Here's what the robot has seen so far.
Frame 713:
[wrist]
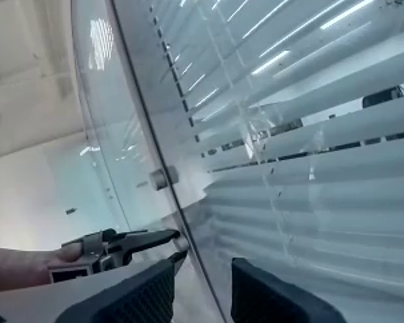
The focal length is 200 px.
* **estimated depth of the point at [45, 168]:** 340.5cm
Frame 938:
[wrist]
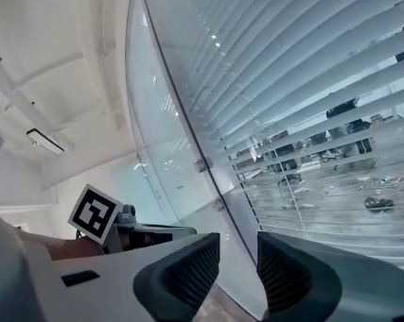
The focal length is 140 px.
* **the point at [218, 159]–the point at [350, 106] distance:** 28.7cm
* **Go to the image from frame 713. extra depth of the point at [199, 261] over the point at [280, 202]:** 13.8cm
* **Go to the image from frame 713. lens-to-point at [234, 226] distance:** 24.9cm
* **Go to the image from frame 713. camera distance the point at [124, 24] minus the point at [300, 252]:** 13.1cm
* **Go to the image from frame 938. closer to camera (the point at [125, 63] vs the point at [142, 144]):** the point at [125, 63]
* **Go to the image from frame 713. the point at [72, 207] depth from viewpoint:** 350.9cm
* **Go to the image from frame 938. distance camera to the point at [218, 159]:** 34.9cm
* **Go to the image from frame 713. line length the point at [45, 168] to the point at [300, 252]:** 452.9cm
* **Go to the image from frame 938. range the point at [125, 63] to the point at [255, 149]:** 161.5cm
